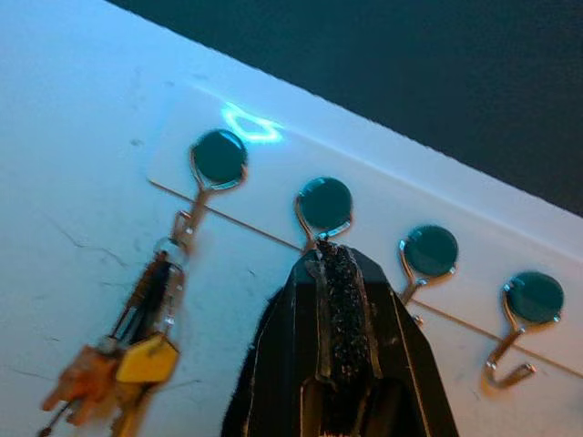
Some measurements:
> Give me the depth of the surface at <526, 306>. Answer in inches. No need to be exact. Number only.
5
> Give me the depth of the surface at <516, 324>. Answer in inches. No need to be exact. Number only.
5
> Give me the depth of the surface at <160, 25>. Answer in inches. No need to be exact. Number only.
6
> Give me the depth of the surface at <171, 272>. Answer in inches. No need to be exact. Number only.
5
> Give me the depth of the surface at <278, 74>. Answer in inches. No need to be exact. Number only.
6
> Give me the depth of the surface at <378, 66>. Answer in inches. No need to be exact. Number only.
6
